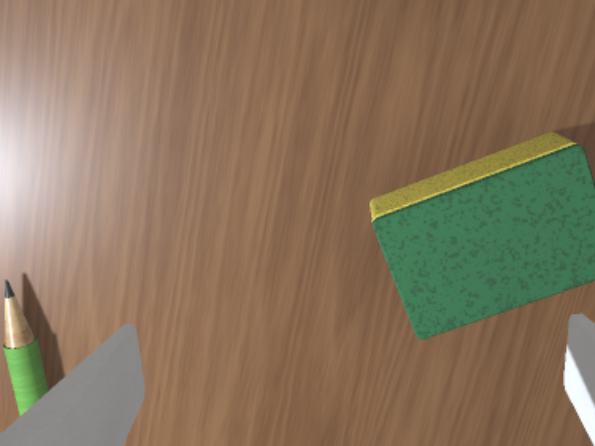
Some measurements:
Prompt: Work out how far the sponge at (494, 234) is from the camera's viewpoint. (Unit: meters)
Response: 0.267 m

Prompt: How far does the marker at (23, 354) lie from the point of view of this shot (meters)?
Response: 0.325 m

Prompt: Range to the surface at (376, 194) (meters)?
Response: 0.304 m

